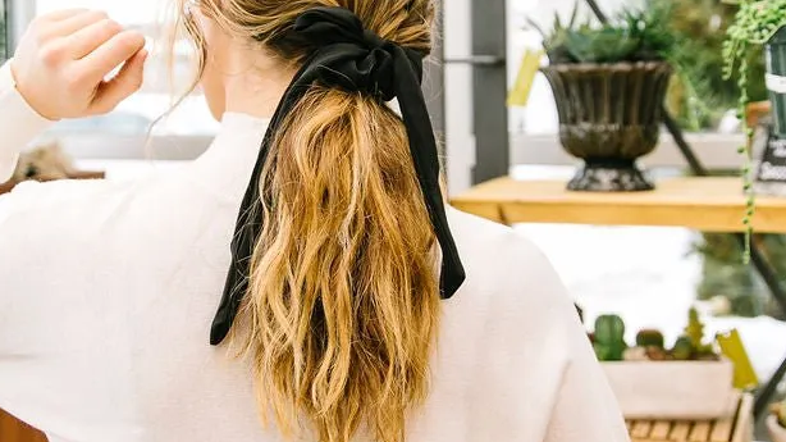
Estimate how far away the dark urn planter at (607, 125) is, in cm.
184.8
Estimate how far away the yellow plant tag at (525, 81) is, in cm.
203.7
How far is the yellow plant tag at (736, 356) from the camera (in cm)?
192.1
